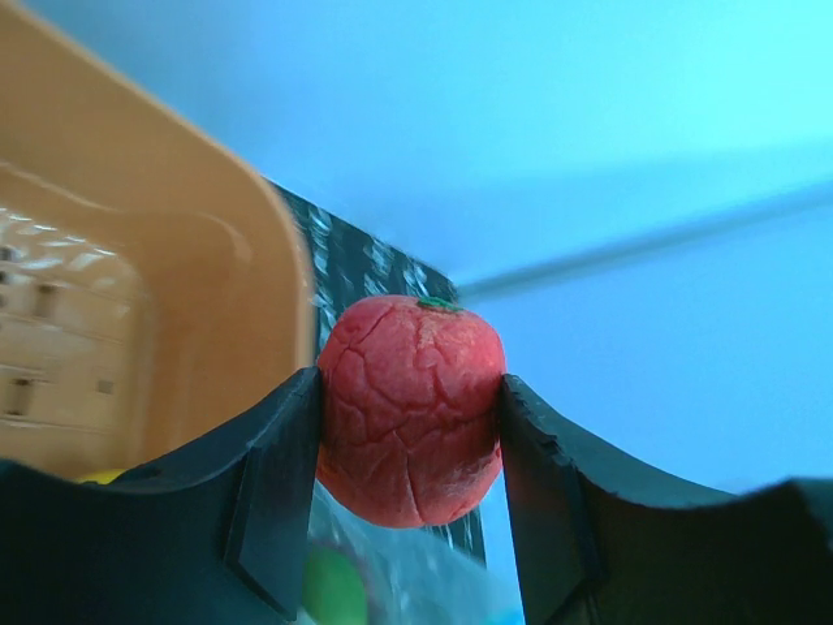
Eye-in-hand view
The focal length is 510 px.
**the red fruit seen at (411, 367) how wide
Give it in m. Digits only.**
0.044

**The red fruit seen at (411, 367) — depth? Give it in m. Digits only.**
0.124

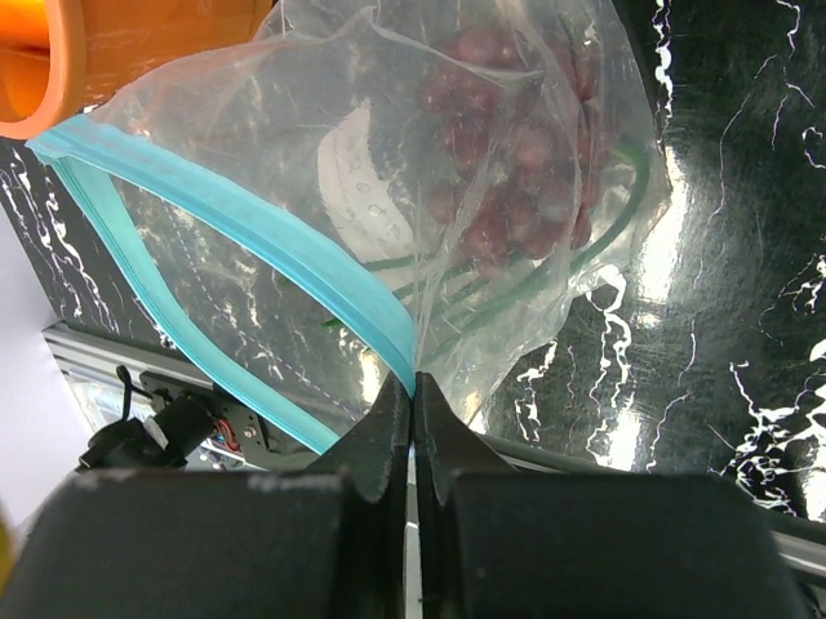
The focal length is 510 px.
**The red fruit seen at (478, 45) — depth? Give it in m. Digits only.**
0.270

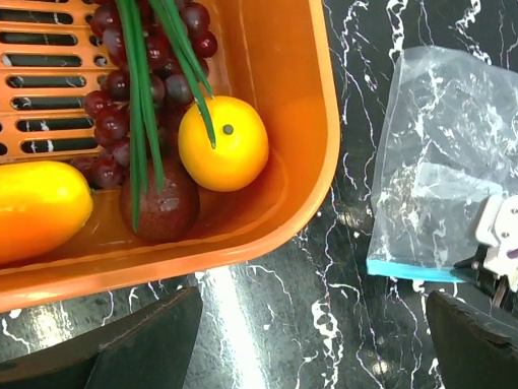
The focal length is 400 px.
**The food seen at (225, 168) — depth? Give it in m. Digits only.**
0.262

